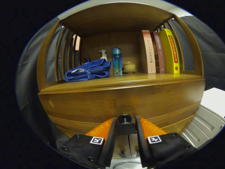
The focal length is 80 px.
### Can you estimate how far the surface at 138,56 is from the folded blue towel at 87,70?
362 mm

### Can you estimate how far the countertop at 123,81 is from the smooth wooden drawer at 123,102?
45 mm

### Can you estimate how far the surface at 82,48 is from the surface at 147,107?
568 mm

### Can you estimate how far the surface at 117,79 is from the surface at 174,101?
150 mm

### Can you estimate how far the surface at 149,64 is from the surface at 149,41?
139 mm

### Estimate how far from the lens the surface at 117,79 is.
182 mm

